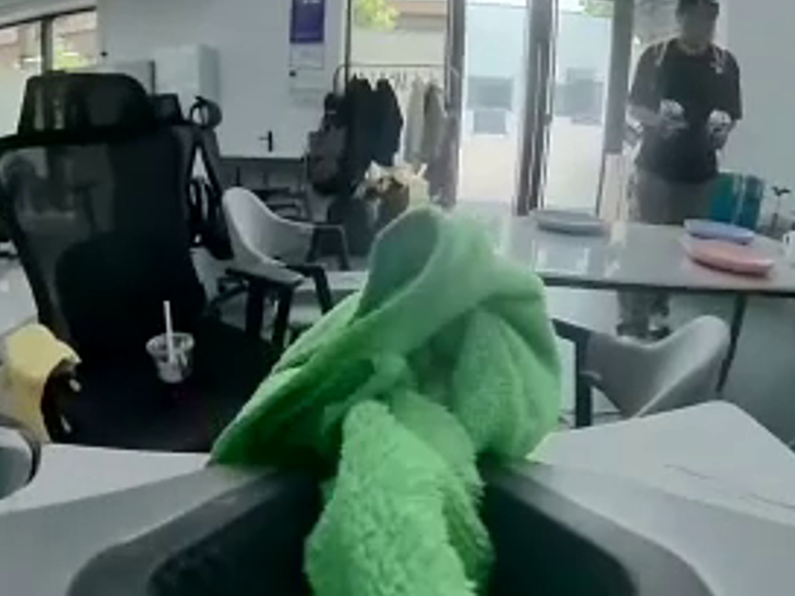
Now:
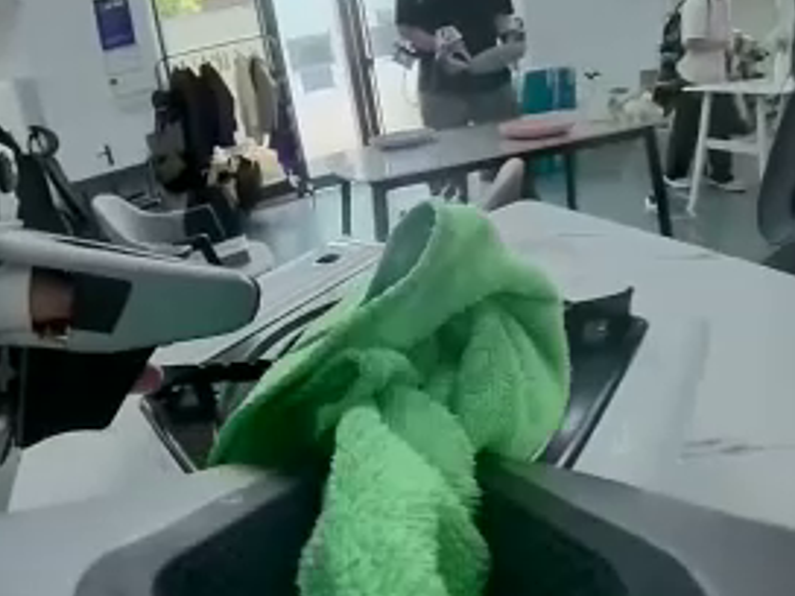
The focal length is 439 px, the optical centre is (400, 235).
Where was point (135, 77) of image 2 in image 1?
[315, 75]
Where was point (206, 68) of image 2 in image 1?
[383, 84]
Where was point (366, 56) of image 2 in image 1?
[545, 112]
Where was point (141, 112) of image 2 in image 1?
[311, 109]
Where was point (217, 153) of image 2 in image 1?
[372, 168]
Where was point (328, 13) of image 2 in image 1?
[517, 58]
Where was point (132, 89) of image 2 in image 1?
[309, 85]
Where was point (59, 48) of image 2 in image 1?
[250, 28]
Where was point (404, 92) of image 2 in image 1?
[574, 158]
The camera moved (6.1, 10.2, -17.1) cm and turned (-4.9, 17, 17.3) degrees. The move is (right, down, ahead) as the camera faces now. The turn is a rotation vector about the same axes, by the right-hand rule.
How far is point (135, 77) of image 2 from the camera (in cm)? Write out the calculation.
Same point in image 1: (315, 75)
Lens distortion: too large to triangulate
Depth ≈ 321.4 cm
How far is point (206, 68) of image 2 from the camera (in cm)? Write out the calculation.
Same point in image 1: (383, 84)
Lens distortion: too large to triangulate
Depth ≈ 330.5 cm
